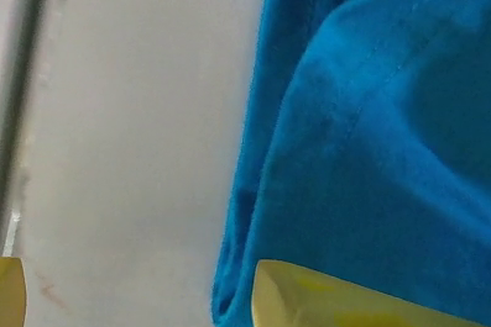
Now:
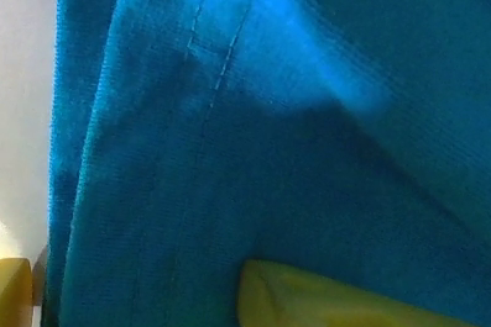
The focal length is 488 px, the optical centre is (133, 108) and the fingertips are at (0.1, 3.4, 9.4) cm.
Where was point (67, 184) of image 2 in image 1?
[246, 196]
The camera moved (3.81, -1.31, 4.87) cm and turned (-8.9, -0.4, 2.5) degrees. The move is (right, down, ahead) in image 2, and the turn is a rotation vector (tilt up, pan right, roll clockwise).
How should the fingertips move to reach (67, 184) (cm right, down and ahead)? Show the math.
Match in image 1: (246, 196)
Lens distortion: small
With the camera's turn undone = (246, 196) rotated by (8.9, 0.4, -2.5) degrees = (250, 114)
Shift in x = 250 - 67 = 183 px
Pixels from centre = 250 - 133 = 117 px
Depth = (focal length · move right - pixels from centre · move ahead) / shift = (488 · 3.81 - 117 · 4.87) / 183 = (1859.28 - 569.79) / 183 = 1289.49 / 183 = 7.0 cm
Right of the camera = (x - centre x) · depth / focal length = (67 - 133) · 7.0 / 488 = -0.9 cm
Down from the camera = (y - centre y) · depth / focal length = (184 - 108) · 7.0 / 488 = 1.1 cm
Offset = (right, down, depth) - fingertips = (-0.9, 1.1, 7.0) - (0.1, 3.4, 9.4) = (-1.0, -2.3, -2.4) cm
Between the fingers? no
